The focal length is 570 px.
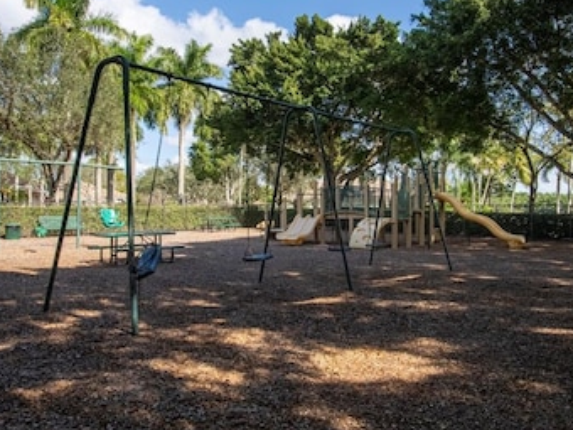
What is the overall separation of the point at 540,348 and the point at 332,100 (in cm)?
2228

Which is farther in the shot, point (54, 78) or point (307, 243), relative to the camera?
point (54, 78)

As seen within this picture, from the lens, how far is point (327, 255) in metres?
14.4

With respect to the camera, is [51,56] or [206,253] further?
[51,56]

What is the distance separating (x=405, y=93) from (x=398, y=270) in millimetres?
10618

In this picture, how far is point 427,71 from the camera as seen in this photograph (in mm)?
18698

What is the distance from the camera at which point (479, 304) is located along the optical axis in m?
7.51

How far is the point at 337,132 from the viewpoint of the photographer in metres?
29.4

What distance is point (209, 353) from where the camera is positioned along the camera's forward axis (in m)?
5.09

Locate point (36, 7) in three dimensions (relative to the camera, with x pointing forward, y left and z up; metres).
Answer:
(29.90, 13.21, 10.99)

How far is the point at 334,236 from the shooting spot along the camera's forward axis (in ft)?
63.7

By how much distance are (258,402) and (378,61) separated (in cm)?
2053

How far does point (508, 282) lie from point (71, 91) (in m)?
22.5

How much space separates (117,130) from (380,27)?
572 inches

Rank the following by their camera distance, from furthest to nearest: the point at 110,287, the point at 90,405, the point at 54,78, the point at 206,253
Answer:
the point at 54,78 > the point at 206,253 > the point at 110,287 > the point at 90,405

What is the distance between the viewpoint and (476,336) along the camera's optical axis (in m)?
5.73

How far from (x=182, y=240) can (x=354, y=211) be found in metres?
6.94

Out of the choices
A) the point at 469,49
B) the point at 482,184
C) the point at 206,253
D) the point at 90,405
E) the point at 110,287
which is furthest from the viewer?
the point at 482,184

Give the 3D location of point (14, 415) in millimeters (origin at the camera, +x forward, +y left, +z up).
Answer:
(3596, 1686, -1241)

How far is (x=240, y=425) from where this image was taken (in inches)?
136

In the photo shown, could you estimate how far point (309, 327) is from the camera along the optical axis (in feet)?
20.0

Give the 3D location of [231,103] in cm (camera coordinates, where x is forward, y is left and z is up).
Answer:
(2930, 282, 580)

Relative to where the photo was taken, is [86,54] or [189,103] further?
[189,103]
